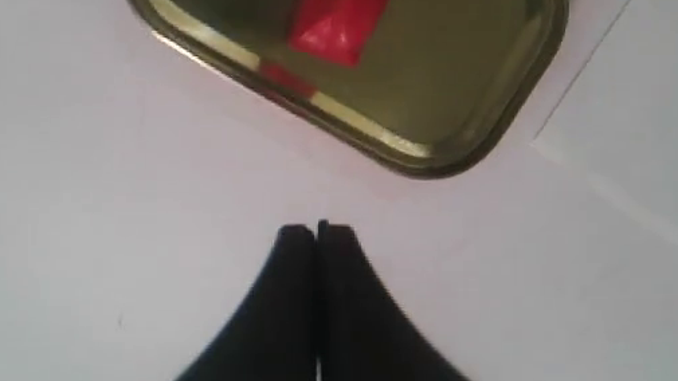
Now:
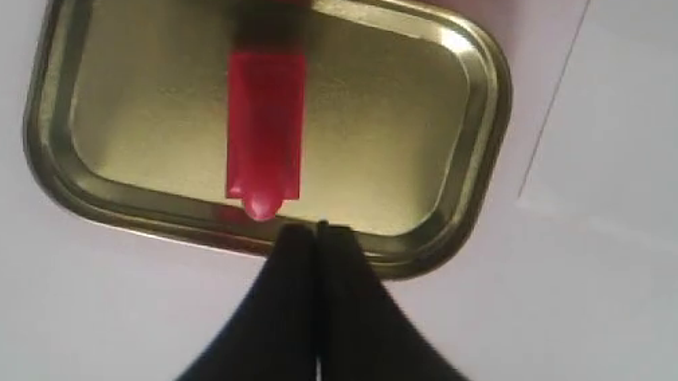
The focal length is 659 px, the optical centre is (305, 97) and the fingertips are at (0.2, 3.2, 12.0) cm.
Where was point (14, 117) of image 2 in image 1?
out of view
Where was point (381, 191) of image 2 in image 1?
[422, 94]
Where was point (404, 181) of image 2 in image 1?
[445, 91]
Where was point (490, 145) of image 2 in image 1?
[528, 79]
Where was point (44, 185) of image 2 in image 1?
out of view
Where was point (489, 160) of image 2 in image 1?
[522, 93]
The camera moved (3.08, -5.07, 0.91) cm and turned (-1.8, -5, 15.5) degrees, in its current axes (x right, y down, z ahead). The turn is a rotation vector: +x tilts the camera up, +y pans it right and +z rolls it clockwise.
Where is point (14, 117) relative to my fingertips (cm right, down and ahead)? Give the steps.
In image 1: out of view, so can't triangulate
Depth by eye ≈ 19.9 cm
Right of the camera = (x − centre x) × depth ÷ focal length = (14 − 305) × 19.9 ÷ 659 = -8.8 cm
Down from the camera = (y − centre y) × depth ÷ focal length = (117 − 97) × 19.9 ÷ 659 = 0.6 cm
From the fingertips = (right, down, depth) − fingertips = (-8.8, 0.6, 19.9) − (0.2, 3.2, 12.0) = (-9.0, -2.6, 7.9) cm
Is that point where the fingertips would close? no
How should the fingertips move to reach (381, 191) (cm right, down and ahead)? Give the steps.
In image 1: (422, 94)
Lens distortion: small
Without the rotation = (422, 94) rotated by (1.8, 5, -15.5) degrees = (474, 34)
Parallax in y = 34 − 191 = -157 px
Pixels from centre = 34 − 97 = -63 px
Depth = (focal length × move down − pixels from centre × move ahead) ÷ parallax = (659 × (-5.07) − (-63) × 0.91) ÷ (-157) = (-3341.13 − (-57.33)) ÷ (-157) = -3283.8 ÷ (-157) = 20.9 cm
Right of the camera = (x − centre x) × depth ÷ focal length = (381 − 305) × 20.9 ÷ 659 = 2.4 cm
Down from the camera = (y − centre y) × depth ÷ focal length = (191 − 97) × 20.9 ÷ 659 = 3.0 cm
From the fingertips = (right, down, depth) − fingertips = (2.4, 3.0, 20.9) − (0.2, 3.2, 12.0) = (2.2, -0.2, 8.9) cm
Is that point where the fingertips would close? no
